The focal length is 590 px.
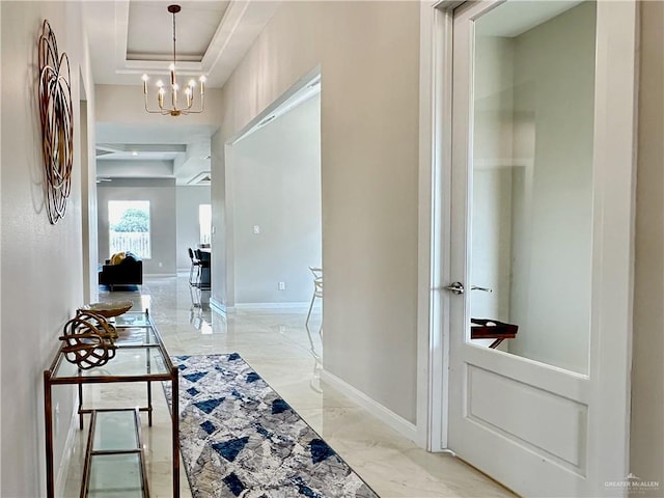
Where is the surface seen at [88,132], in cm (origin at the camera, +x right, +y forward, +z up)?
(-251, 607, 121)

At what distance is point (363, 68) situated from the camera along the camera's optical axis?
3.86 metres

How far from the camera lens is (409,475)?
280 centimetres

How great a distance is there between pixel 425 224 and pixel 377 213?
0.66 m

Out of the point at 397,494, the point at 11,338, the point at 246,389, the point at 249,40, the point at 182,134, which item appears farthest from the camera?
the point at 182,134

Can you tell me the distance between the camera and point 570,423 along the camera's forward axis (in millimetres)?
2271

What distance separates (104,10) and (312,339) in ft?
12.8

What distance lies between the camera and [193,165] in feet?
43.9

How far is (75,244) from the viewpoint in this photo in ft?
13.0

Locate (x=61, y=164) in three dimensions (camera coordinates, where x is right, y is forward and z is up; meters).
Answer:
(-1.28, 2.78, 0.40)

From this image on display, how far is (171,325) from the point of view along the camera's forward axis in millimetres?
7605

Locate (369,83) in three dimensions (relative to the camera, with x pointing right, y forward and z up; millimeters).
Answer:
(244, 3779, 1065)

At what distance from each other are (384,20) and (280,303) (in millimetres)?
6311

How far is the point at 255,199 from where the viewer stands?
920 cm

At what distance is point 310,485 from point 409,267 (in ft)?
4.18

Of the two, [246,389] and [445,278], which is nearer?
[445,278]

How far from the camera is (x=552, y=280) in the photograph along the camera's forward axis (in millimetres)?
2543

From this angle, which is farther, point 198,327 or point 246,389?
point 198,327

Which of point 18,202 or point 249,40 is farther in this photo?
point 249,40

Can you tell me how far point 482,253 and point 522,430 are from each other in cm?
85

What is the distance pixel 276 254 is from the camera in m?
9.34

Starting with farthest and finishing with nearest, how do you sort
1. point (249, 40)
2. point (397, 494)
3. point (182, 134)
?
point (182, 134)
point (249, 40)
point (397, 494)

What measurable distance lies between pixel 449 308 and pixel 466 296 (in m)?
0.14
